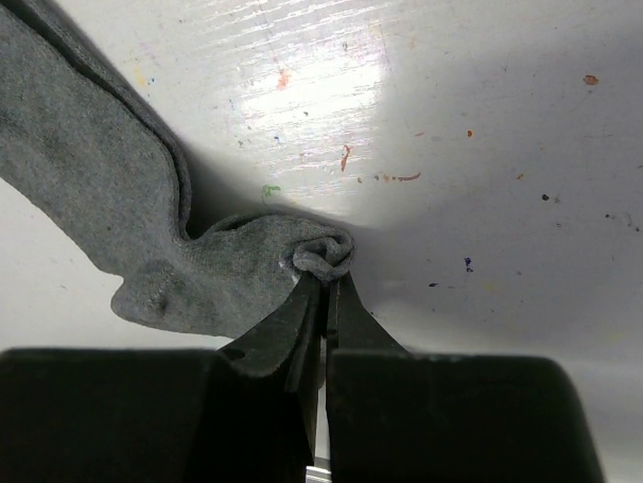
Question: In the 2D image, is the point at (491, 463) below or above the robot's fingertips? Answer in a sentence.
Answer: The point at (491, 463) appears below the robot's fingertips in the 2D image.

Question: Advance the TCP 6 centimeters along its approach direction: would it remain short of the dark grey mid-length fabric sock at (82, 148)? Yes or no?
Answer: no

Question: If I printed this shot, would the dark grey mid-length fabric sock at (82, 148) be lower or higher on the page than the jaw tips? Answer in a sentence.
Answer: In the shot, the dark grey mid-length fabric sock at (82, 148) appears higher than the jaw tips.

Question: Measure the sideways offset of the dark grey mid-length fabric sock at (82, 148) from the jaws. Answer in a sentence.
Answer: The side offset from the fingertips to the dark grey mid-length fabric sock at (82, 148) works out to 8.7 centimeters left.

